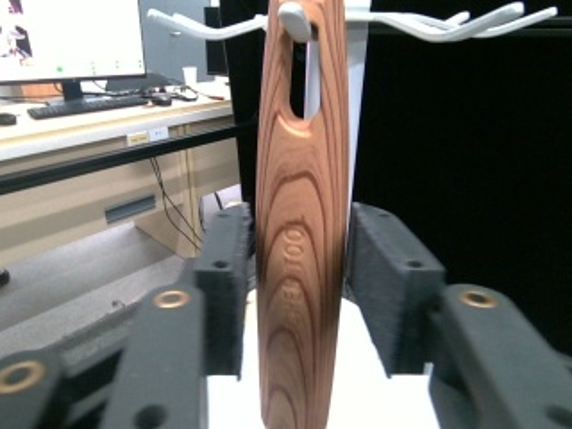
Query: depth from camera for the wooden handle at (301,222)
1. 0.09m
2. 0.05m
3. 0.19m
4. 0.38m
Result: 1
Query: Estimate how far the point at (426,217) lies from the wooden handle at (301,222) in the physical scene.
1. 1.22m
2. 0.51m
3. 1.89m
4. 0.79m
Result: 1
Query: From this vantage point, how far off is the point at (426,217)?
1. 2.17m
2. 1.23m
Result: 2
Query: Compared with the point at (186,58), is the point at (134,142) closer to the camera?
1. No
2. Yes
Result: 2
Query: Which object lies further away from the lens, the point at (81,56) or the point at (328,75)?
1. the point at (328,75)
2. the point at (81,56)
Result: 2
Query: From the point at (134,142), how far is the point at (328,75)?
1. 1.41m
2. 0.73m
Result: 1
Query: the depth at the point at (156,210)?
1. 3.02m
2. 11.23m
3. 5.83m
4. 1.57m
Result: 4
Query: how far away is the point at (109,183) from the camera in this shot
1. 0.70m
2. 1.38m
Result: 2
